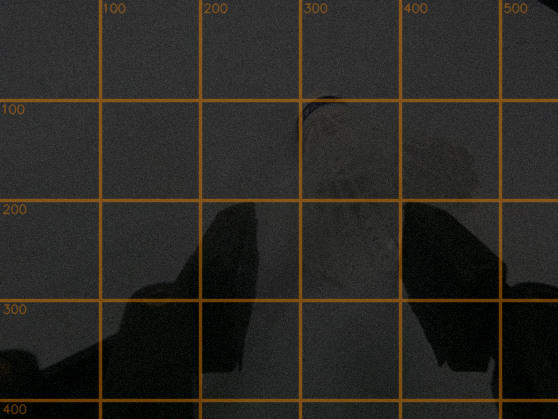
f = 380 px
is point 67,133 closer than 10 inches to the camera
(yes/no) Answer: Yes.
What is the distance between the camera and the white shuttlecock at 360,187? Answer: I'd estimate 6.1 inches.
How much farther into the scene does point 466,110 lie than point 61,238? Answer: 3.1 inches behind.
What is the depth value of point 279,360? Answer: Estimated at 4.8 inches.
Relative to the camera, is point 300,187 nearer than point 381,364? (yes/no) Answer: No.
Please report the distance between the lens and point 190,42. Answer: Looks like 7.7 inches.
